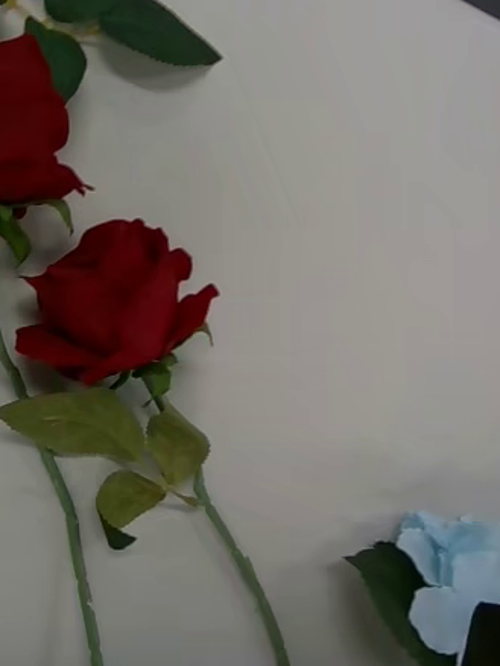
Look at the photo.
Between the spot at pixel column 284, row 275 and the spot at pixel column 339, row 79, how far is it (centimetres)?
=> approx. 14.0 centimetres
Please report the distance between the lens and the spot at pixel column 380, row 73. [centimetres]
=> approx. 41.0 centimetres
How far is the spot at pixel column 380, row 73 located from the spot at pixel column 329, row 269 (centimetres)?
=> approx. 14.6 centimetres
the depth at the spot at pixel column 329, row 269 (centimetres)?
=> approx. 37.7 centimetres
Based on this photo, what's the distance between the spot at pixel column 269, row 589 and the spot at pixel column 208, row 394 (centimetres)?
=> approx. 11.8 centimetres
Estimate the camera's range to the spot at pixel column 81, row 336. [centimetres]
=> approx. 25.2 centimetres
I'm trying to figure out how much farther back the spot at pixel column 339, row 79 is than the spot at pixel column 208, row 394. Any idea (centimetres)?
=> approx. 6.1 centimetres
